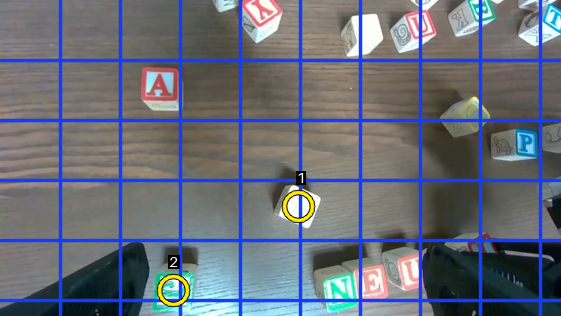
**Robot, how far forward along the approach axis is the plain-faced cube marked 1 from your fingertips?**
Projected onto the approach axis, the distance from the fingertips to the plain-faced cube marked 1 comes to 0.140 m.

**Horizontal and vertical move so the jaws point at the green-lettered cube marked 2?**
The horizontal and vertical correction to target the green-lettered cube marked 2 is 0.087 m left and 0.123 m down.

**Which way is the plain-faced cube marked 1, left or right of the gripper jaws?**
In the photo, the plain-faced cube marked 1 is found to the right of the gripper.

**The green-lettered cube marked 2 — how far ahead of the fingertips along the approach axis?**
In the gripper's forward direction, the gap from the tips to the green-lettered cube marked 2 measures 0.087 m.

